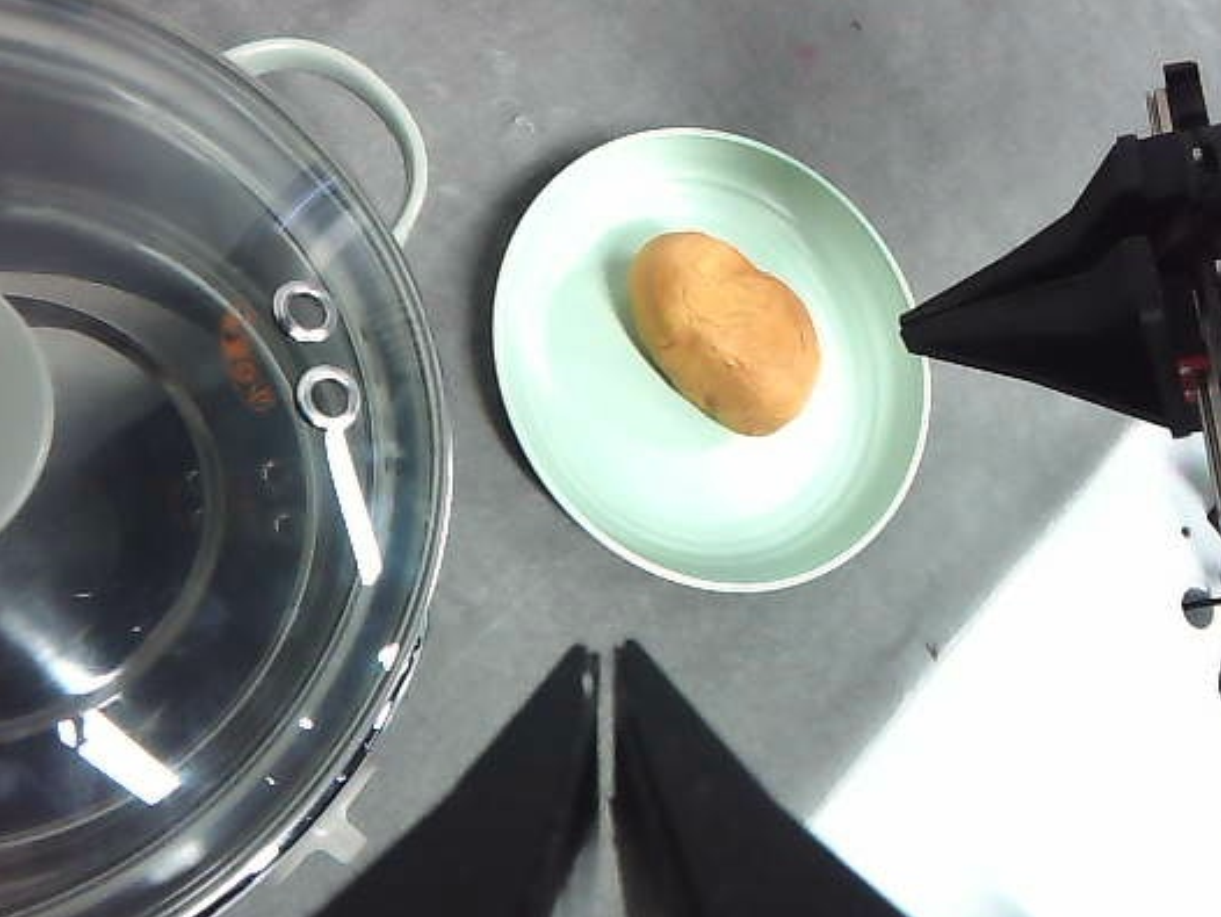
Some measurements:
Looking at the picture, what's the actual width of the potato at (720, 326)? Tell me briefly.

0.059 m, roughly.

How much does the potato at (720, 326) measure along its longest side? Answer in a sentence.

My estimate is 0.091 m.

